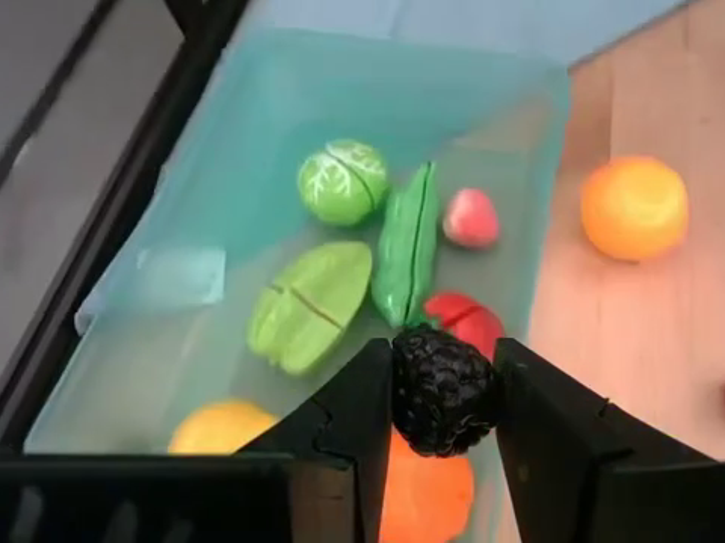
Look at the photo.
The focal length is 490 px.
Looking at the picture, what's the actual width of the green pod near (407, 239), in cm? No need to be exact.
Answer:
approximately 3 centimeters
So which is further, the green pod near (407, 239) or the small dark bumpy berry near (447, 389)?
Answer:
the green pod
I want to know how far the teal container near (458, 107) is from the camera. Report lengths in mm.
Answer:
approximately 296 millimeters
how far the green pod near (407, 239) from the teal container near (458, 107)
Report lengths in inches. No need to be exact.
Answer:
approximately 4 inches
